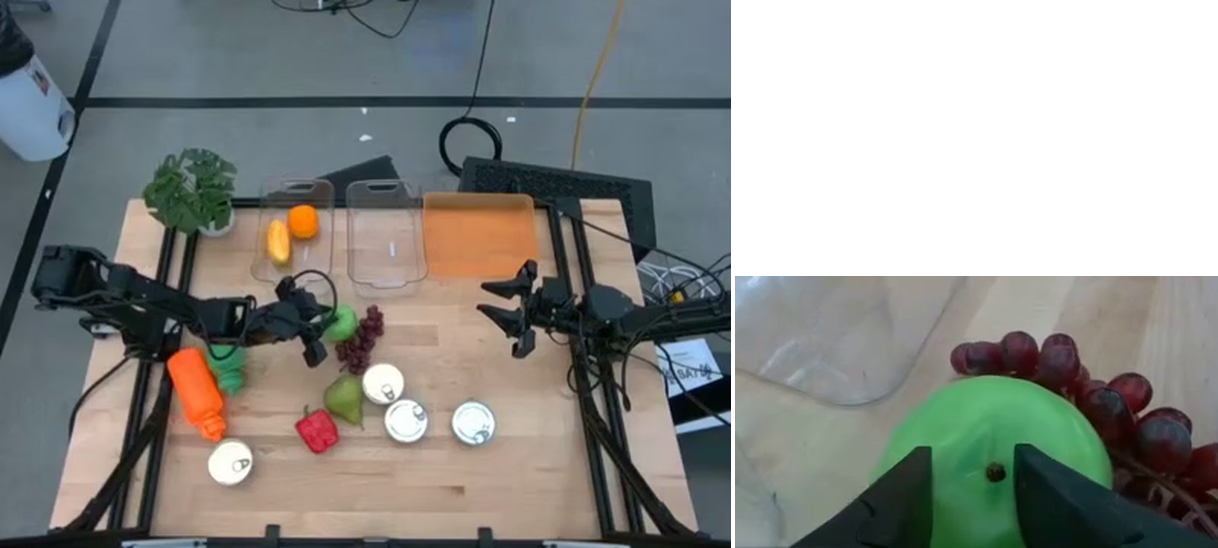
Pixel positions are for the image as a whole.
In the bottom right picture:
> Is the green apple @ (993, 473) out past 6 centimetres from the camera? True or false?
True
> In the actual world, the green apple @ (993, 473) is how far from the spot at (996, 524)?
1.3 centimetres
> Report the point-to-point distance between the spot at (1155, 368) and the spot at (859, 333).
15.0 centimetres
